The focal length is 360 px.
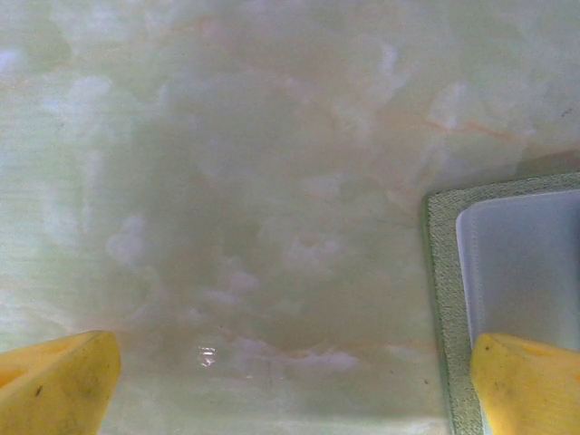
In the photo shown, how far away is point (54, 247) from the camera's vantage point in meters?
0.098

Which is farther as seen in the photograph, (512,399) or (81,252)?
(81,252)

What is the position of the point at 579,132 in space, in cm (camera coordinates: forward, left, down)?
(9.1, -7.5, -2.2)

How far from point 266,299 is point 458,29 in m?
0.086

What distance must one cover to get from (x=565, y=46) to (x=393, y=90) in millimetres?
44

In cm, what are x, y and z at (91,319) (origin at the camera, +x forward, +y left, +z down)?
(10.0, 5.6, 2.9)

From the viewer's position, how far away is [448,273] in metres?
0.095

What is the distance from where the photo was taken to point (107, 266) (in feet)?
0.323

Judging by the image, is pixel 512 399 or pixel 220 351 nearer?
pixel 512 399

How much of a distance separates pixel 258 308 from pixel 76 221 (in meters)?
0.056

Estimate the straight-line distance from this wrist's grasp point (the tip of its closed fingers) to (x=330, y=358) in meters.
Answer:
0.014

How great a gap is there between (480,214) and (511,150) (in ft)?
0.060

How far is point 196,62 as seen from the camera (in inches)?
3.64

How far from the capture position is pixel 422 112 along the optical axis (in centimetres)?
9.2

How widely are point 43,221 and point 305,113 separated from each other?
0.256ft

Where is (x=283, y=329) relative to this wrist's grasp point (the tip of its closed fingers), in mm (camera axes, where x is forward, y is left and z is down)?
(3, 3, 1)

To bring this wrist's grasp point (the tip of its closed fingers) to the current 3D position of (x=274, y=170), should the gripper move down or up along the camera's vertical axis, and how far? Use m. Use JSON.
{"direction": "up", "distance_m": 0.042}

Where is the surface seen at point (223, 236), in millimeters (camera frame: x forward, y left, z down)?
(97, 18, 5)

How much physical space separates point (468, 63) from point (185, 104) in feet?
0.243

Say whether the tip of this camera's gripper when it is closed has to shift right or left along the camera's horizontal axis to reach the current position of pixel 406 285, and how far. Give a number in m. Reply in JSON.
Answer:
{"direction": "right", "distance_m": 0.030}

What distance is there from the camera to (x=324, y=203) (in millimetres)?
95

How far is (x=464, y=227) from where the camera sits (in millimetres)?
94

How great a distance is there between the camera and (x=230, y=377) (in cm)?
10.0

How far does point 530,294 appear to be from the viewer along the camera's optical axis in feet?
0.312
